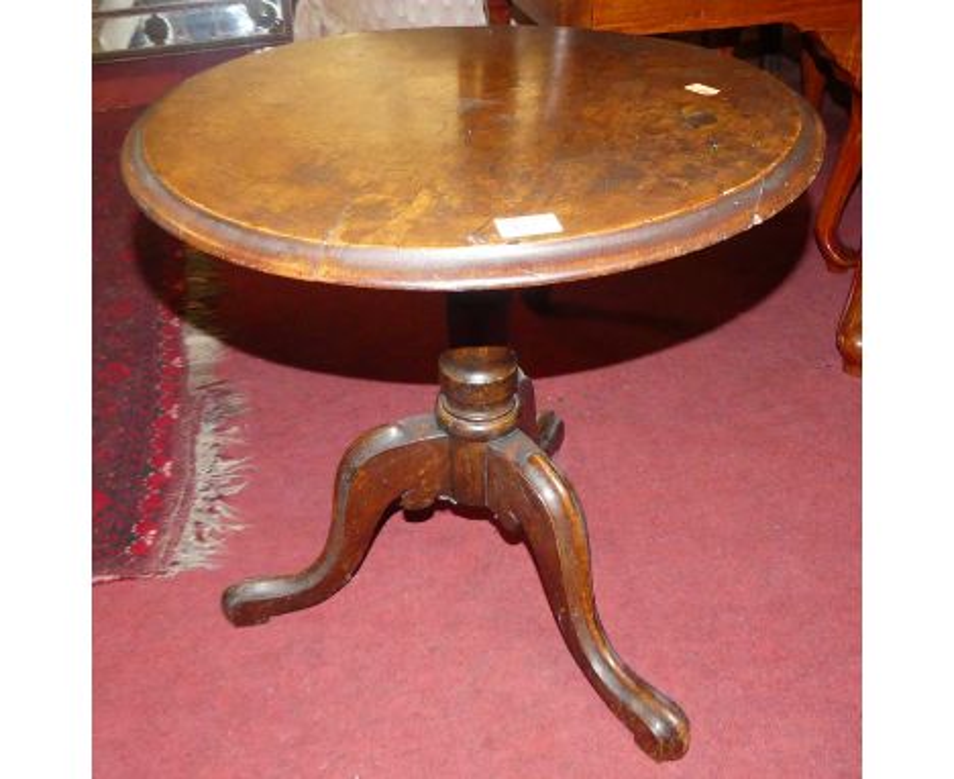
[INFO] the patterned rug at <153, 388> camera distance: 2.3 meters
